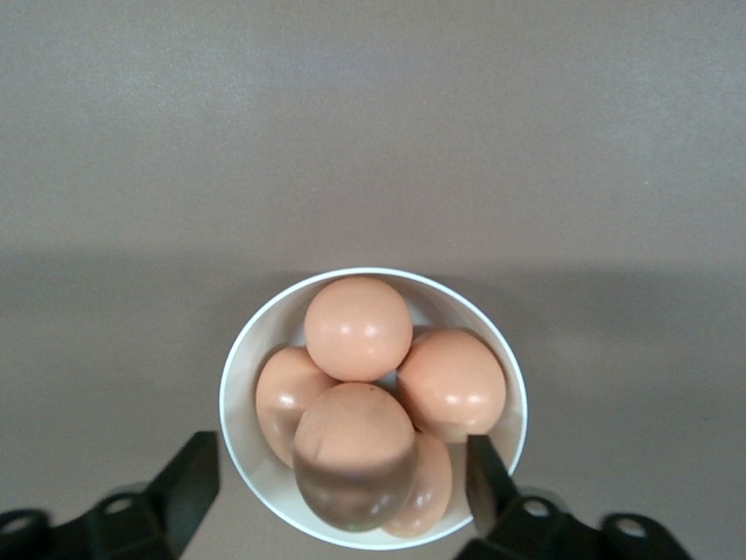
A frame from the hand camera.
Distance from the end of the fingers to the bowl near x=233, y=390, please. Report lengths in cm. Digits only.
5
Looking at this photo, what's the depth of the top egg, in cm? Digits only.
15
